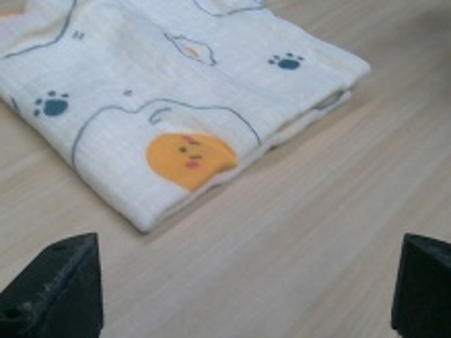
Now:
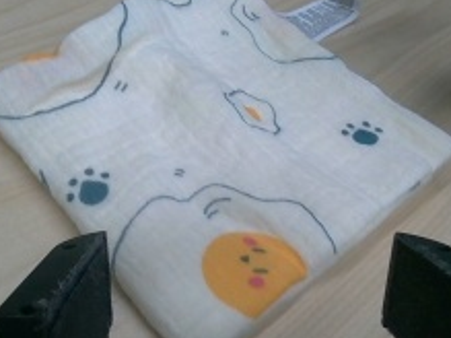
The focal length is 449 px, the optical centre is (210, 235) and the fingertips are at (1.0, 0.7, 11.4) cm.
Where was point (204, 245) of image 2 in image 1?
[148, 140]
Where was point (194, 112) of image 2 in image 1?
[139, 48]
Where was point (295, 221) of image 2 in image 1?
[225, 121]
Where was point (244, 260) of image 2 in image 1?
[181, 150]
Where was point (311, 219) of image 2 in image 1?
[239, 119]
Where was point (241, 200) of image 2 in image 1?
[180, 109]
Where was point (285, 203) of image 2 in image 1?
[216, 109]
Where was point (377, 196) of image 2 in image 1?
[297, 103]
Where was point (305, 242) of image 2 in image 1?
[234, 135]
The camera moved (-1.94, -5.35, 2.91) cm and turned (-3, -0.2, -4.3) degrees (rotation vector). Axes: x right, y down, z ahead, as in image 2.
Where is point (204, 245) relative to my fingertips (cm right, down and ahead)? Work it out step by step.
Match in image 1: (148, 140)
Lens distortion: small
With the camera's turn undone = (148, 140) rotated by (3, 0.2, 4.3) degrees = (157, 111)
Shift in y = 111 − 245 = -134 px
Pixels from centre = 111 − 235 = -124 px
Depth = (focal length × move down − pixels from centre × move ahead) / shift = (449 × (-5.35) − (-124) × 2.91) / (-134) = (-2402.15 − (-360.84)) / (-134) = -2041.31 / (-134) = 15.2 cm
Right of the camera = (x − centre x) × depth / focal length = (204 − 210) × 15.2 / 449 = -0.2 cm
Down from the camera = (y − centre y) × depth / focal length = (245 − 235) × 15.2 / 449 = 0.3 cm
Offset = (right, down, depth) − fingertips = (-0.2, 0.3, 15.2) − (1.0, 0.7, 11.4) = (-1.2, -0.4, 3.8) cm
Between the fingers? no
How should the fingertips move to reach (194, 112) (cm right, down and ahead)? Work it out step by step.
Match in image 1: (139, 48)
Lens distortion: small
With the camera's turn undone = (139, 48) rotated by (3, 0.2, 4.3) degrees = (154, 15)
Shift in y = 15 − 112 = -97 px
Pixels from centre = 15 − 235 = -220 px
Depth = (focal length × move down − pixels from centre × move ahead) / shift = (449 × (-5.35) − (-220) × 2.91) / (-97) = (-2402.15 − (-640.2)) / (-97) = -1761.95 / (-97) = 18.2 cm
Right of the camera = (x − centre x) × depth / focal length = (194 − 210) × 18.2 / 449 = -0.6 cm
Down from the camera = (y − centre y) × depth / focal length = (112 − 235) × 18.2 / 449 = -5.0 cm
Offset = (right, down, depth) − fingertips = (-0.6, -5.0, 18.2) − (1.0, 0.7, 11.4) = (-1.6, -5.7, 6.8) cm
Between the fingers? no
